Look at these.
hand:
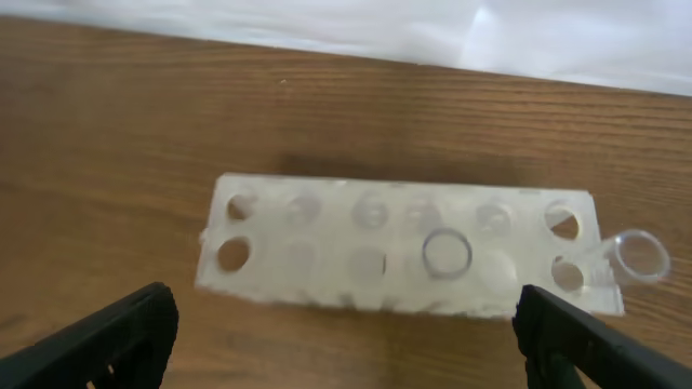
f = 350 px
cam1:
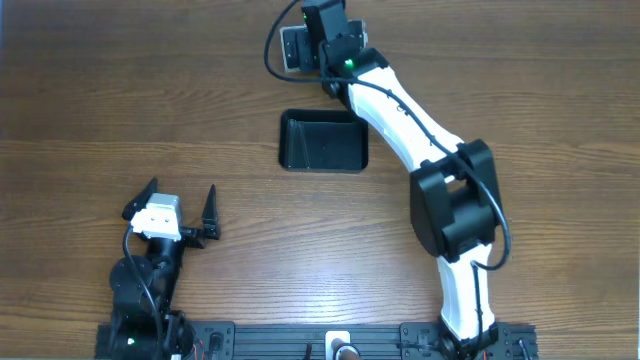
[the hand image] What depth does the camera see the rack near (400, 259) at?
around 163 mm
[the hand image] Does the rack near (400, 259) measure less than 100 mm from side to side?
yep
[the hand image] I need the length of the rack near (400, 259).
around 173 mm
